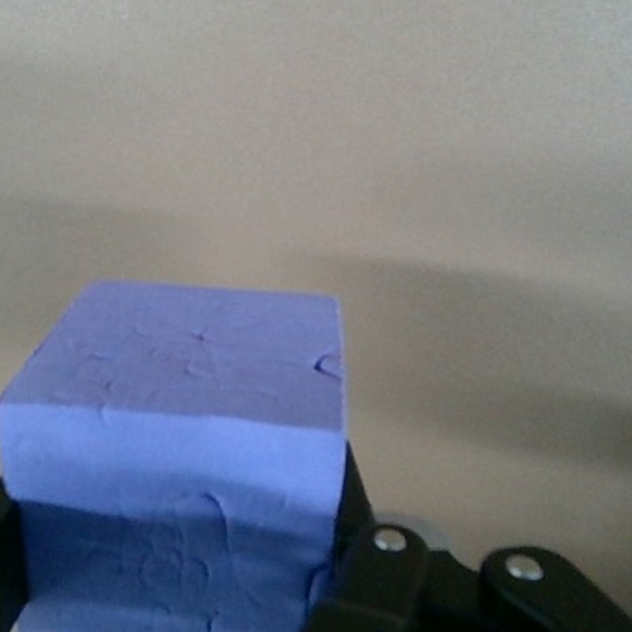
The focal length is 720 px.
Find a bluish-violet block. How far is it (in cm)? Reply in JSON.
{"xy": [172, 425], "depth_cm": 11.5}
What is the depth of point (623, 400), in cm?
29.4
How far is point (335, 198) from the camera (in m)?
0.292
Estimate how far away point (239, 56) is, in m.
0.284
